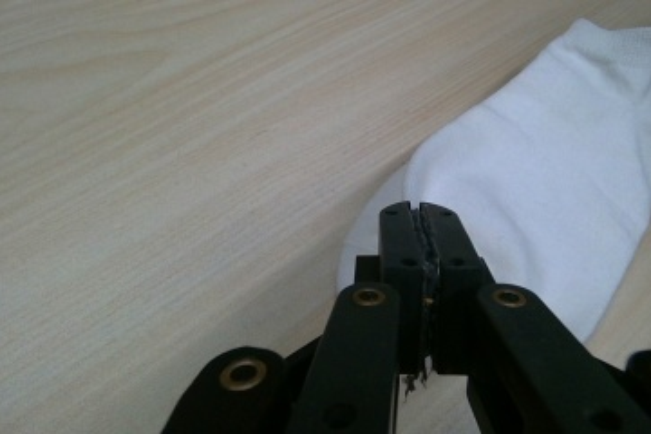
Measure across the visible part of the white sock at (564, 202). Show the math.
True size ≈ 8.0 cm
Edge pixels: (454, 121), (632, 252)
Size in pixels = sqrt((632 - 454)^2 + (252 - 121)^2) = 221 px
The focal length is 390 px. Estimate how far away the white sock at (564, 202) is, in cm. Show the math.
Distance = focal length * true size / size in pixels = 390 * 8.0 / 221 = 14.1 cm
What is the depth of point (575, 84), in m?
0.173
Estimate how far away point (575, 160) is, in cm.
15.4
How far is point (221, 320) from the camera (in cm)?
13.1
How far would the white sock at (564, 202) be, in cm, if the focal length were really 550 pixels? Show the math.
Distance = focal length * true size / size in pixels = 550 * 8.0 / 221 = 19.9 cm
